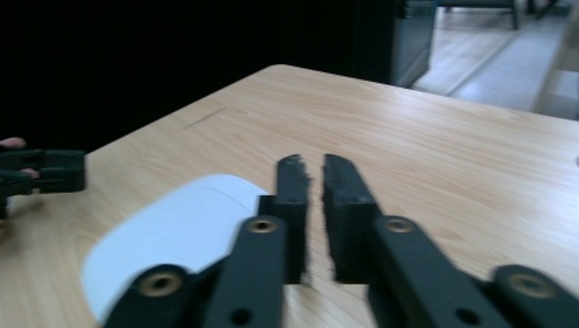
Which is at a greater distance from the camera, pixel <368, 30> or pixel <391, 148>? Reply in plain English. Probably pixel <368, 30>.
Depth-wise, which is further back, pixel <368, 63> or pixel <503, 178>? Reply in plain English. Pixel <368, 63> is deeper.
Which is closer to the camera if you compare pixel <445, 77> and pixel <490, 192>? Reply in plain English. Pixel <490, 192> is closer to the camera.
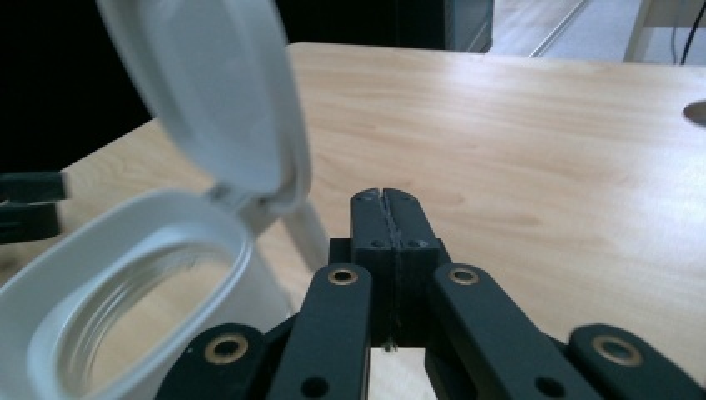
Which is at a greater distance from the camera, pixel <613, 160> or pixel <455, 374>? Reply in plain English. Probably pixel <613, 160>.
Depth-wise, which is further back, pixel <563, 314> or pixel <566, 195>? Reply in plain English. Pixel <566, 195> is deeper.
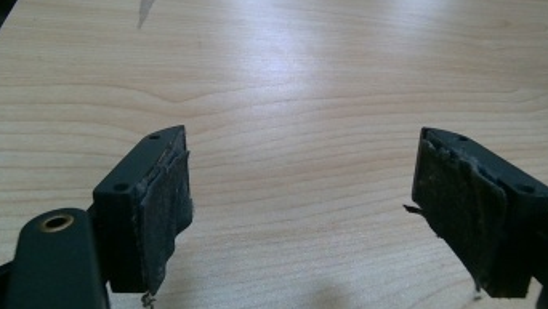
Which is at a greater distance from the camera, pixel <545, 204> or pixel <265, 136>? Reply in plain English. Probably pixel <265, 136>.
Depth-wise, which is further back, pixel <459, 306> or pixel <261, 112>? Reply in plain English. Pixel <261, 112> is deeper.
